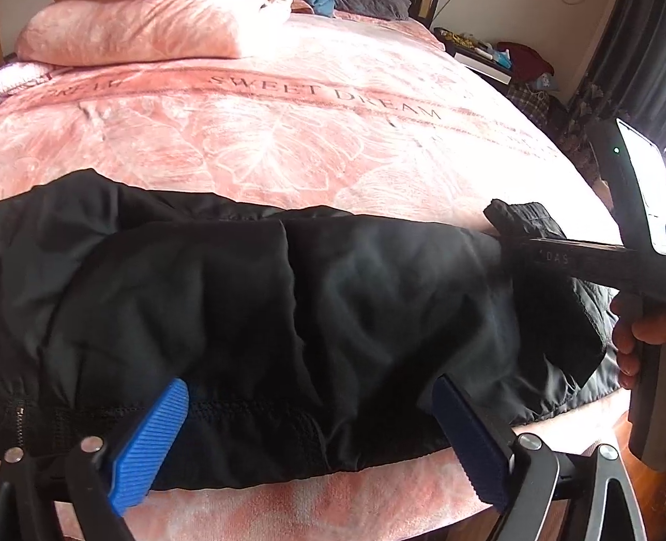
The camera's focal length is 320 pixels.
The distance between the lens and point [177, 446] is 12.7 cm.
The estimated depth of the black pants at [290, 317] from the camera is 16.4 cm.
Measured from the camera, point [548, 170] is 55.0 cm away.
The camera depth at point [211, 359] is 15.0 cm.
Relative to the camera, point [290, 410] sits at a depth of 14.8 cm.
The depth of point [545, 126] minus the depth of point [434, 112] comes out to 139.2 cm.
Point [184, 135] is at a depth of 32.4 cm.
